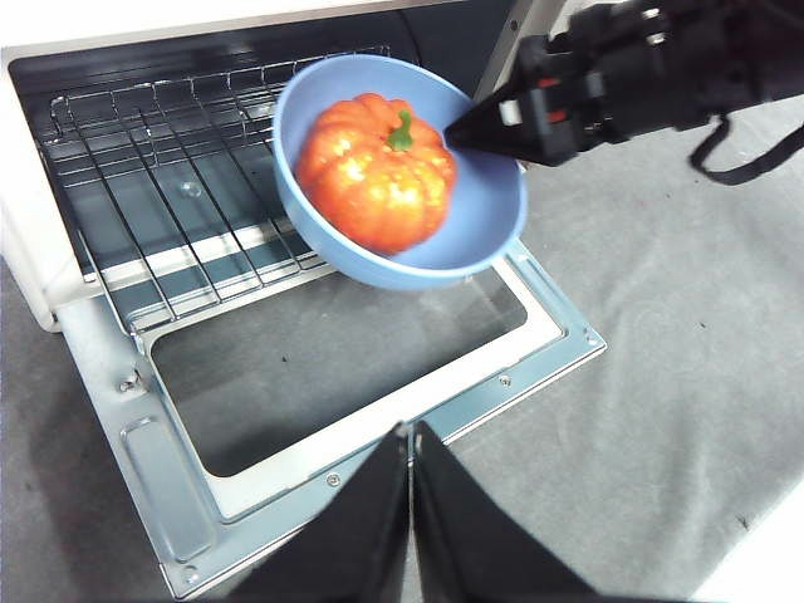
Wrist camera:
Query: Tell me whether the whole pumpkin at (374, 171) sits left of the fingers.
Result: yes
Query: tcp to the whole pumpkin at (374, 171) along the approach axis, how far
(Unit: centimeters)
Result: The whole pumpkin at (374, 171): 19.0 centimeters.
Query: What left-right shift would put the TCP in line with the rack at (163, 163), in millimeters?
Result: Estimate: 170 millimeters left.
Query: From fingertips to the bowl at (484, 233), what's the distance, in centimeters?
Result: It's 22.1 centimeters.
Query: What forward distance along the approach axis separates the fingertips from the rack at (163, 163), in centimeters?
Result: 28.6 centimeters in the pointing direction.
